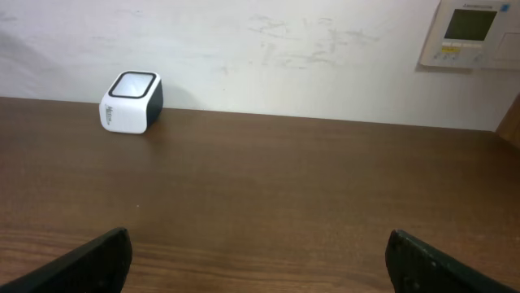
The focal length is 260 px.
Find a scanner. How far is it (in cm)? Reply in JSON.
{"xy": [130, 102], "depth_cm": 48.9}
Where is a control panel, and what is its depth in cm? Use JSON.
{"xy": [470, 32], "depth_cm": 53.3}
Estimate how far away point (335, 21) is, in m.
0.534
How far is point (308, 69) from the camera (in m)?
0.583
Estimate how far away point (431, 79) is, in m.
0.586
